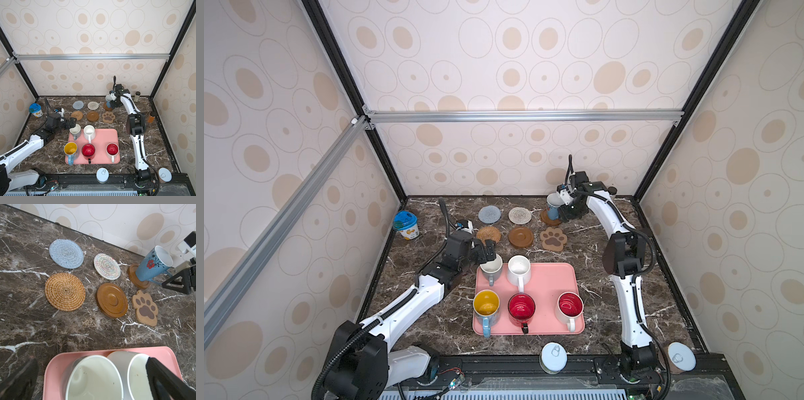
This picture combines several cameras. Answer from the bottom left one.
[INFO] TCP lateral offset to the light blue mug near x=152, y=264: Right 20 cm
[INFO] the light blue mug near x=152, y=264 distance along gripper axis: 31 cm
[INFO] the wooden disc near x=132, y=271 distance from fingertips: 41 cm
